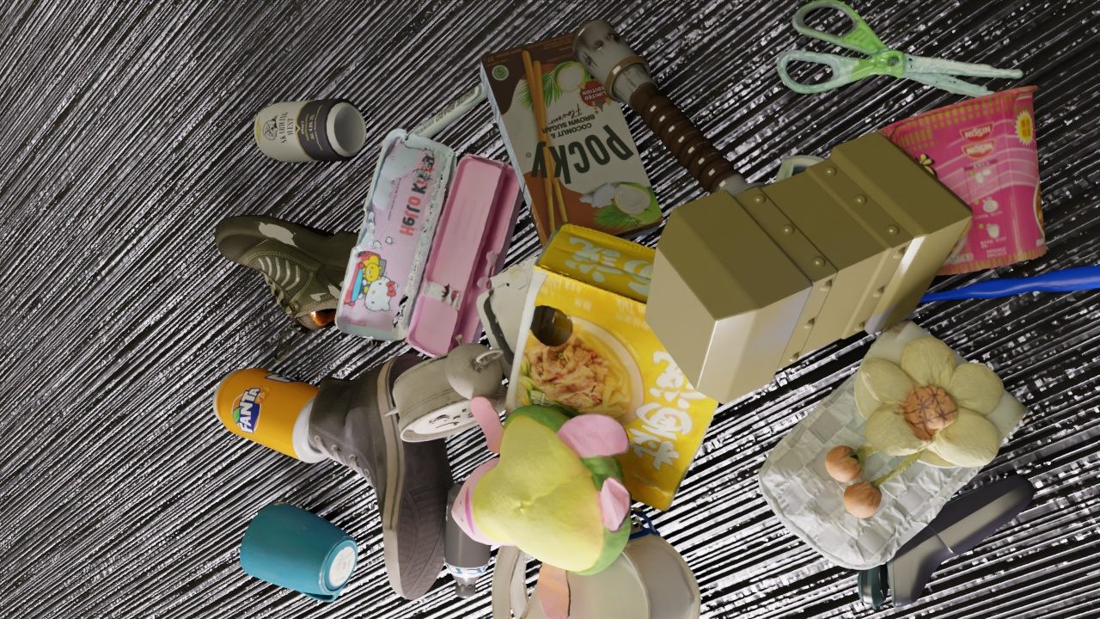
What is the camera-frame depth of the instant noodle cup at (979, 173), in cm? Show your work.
Edge pixels: (955, 102), (997, 267)
Physical size across the line of sight ≈ 11.5 cm
Size in pixels = √((997 − 955)² + (267 − 102)²) = 170 px
Focal length ≈ 790 px
Depth = focal length × physical size ÷ size in pixels = 790 × 11.5 ÷ 170 = 53.4 cm
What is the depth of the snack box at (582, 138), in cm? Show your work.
Edge pixels: (545, 40), (617, 235)
Physical size across the line of sight ≈ 18.1 cm
Size in pixels = √((617 − 545)² + (235 − 40)²) = 208 px
Depth = focal length × physical size ÷ size in pixels = 790 × 18.1 ÷ 208 = 68.7 cm
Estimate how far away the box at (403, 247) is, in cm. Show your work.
Edge pixels: (424, 134), (364, 337)
Physical size across the line of sight ≈ 20.5 cm
Size in pixels = √((424 − 364)² + (337 − 134)²) = 212 px
Depth = focal length × physical size ÷ size in pixels = 790 × 20.5 ÷ 212 = 76.4 cm
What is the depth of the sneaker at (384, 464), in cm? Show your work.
Edge pixels: (357, 377), (420, 597)
Physical size across the line of sight ≈ 23.1 cm
Size in pixels = √((420 − 357)² + (597 − 377)²) = 229 px
Depth = focal length × physical size ÷ size in pixels = 790 × 23.1 ÷ 229 = 79.7 cm
